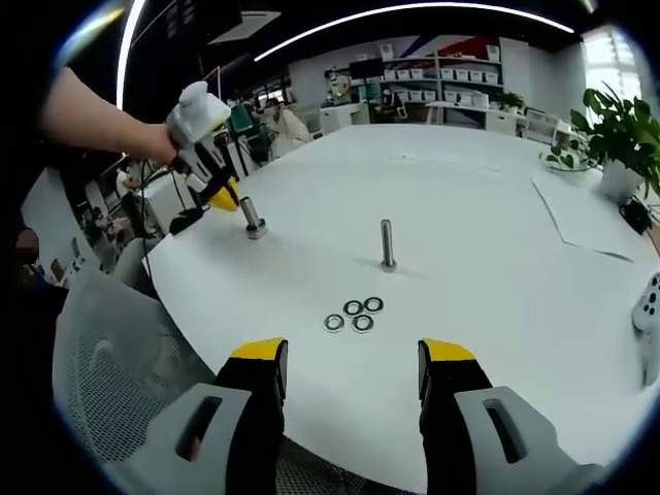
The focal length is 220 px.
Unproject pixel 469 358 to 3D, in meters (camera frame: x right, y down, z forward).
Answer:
(0.056, 0.047, 0.073)

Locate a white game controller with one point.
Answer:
(650, 304)

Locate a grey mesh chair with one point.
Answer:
(113, 351)

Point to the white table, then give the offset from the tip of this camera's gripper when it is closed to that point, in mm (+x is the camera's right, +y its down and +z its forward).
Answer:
[485,206], offset (233, -127, 175)

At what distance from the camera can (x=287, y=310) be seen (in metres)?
0.22

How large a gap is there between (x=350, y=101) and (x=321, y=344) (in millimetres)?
4754

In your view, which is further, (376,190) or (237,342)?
(376,190)

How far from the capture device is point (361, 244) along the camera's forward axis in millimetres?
283

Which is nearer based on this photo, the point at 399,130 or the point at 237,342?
the point at 237,342

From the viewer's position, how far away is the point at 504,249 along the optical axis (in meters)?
0.23

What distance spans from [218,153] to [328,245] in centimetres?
23.2

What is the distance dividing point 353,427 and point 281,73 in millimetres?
5822

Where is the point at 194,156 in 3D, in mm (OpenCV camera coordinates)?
(-204, -130, 235)

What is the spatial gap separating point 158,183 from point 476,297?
169.9 cm

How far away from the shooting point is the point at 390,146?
0.64 metres

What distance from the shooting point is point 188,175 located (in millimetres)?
234

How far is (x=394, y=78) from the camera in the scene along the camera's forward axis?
3030 mm

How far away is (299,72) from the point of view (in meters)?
3.68

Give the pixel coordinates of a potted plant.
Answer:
(619, 124)

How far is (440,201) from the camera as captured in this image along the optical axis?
1.095 ft

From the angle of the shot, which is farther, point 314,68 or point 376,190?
point 314,68

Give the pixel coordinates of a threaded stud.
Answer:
(387, 245)
